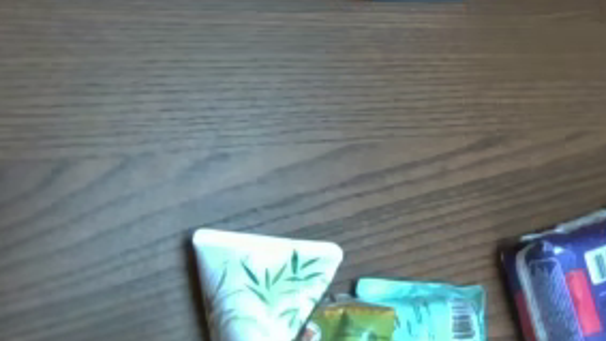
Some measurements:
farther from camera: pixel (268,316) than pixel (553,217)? No.
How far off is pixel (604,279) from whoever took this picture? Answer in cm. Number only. 38.9
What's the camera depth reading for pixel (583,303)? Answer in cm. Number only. 38.3
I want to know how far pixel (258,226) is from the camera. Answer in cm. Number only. 39.5
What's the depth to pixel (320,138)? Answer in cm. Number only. 41.5
